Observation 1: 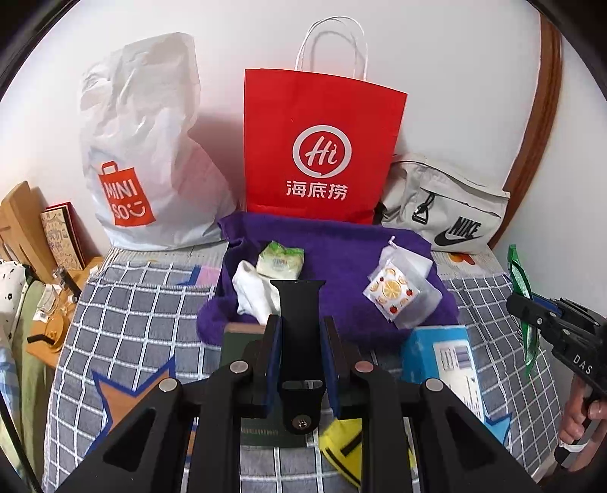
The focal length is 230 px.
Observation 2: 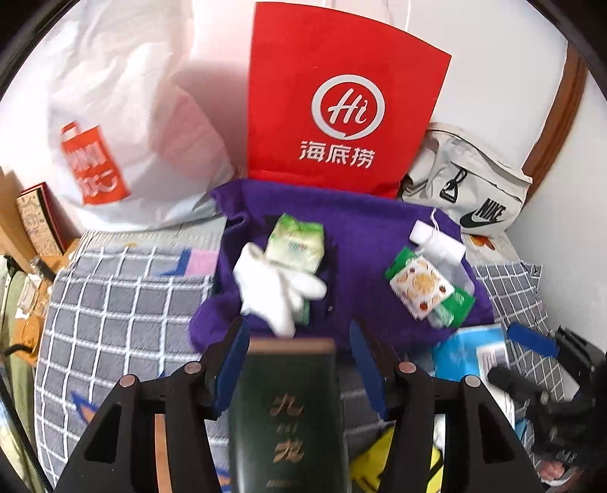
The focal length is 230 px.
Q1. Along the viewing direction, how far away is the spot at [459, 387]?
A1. Roughly 0.063m.

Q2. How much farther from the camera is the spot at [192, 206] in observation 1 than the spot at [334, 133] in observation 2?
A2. 0.048m.

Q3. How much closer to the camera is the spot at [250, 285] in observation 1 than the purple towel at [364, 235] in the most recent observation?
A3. 0.045m.

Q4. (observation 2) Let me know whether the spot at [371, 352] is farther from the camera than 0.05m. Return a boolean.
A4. True

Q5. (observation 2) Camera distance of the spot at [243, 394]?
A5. Roughly 0.133m.

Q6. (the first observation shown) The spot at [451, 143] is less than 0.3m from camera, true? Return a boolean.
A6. False

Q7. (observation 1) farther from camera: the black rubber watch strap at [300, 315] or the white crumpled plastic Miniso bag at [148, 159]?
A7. The white crumpled plastic Miniso bag.

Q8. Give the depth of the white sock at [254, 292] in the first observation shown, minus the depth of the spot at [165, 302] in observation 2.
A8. 0.045m.

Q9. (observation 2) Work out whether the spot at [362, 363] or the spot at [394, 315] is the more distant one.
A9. The spot at [394, 315].

